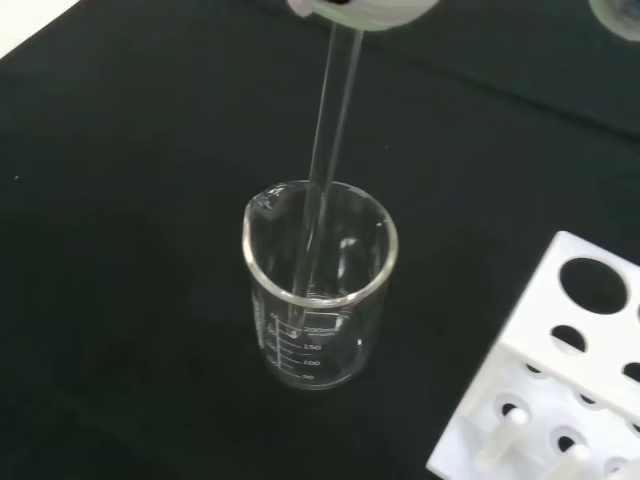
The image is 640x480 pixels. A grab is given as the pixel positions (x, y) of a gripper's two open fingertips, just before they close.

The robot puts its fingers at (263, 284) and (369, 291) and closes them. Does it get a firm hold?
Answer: No

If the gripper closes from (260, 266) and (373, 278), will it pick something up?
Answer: No

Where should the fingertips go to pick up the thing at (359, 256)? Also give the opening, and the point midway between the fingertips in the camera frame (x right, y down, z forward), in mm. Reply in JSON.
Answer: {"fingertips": [[222, 263], [411, 275]], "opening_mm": 90, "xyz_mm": [-3, 13, 290]}

